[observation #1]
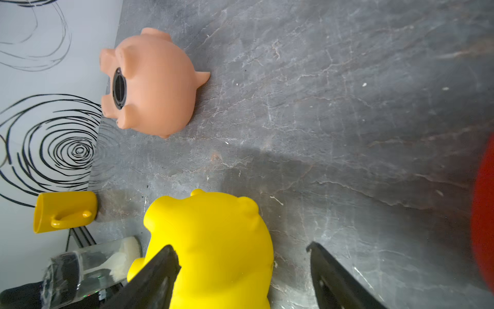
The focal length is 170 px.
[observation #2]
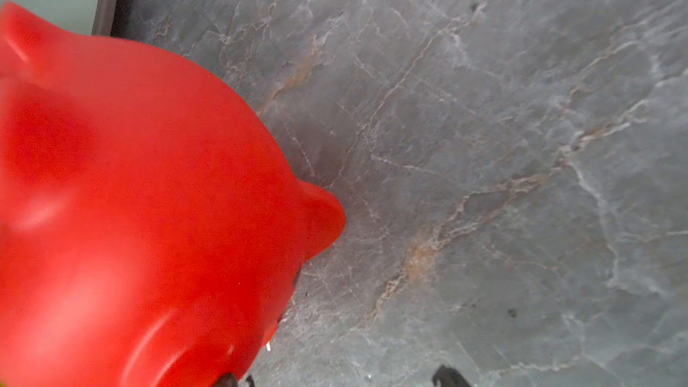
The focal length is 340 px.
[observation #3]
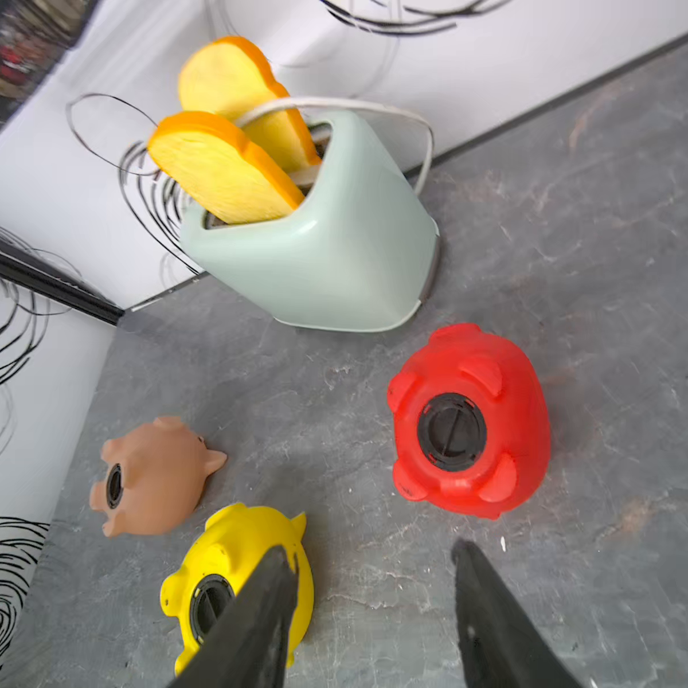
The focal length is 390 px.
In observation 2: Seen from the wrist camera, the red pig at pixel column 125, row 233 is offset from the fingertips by 5 cm left.
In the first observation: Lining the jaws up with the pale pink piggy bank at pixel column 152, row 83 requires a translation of 10 cm left and 7 cm up.
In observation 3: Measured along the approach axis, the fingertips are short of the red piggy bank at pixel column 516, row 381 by 14 cm.
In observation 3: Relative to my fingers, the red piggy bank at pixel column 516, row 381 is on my right.
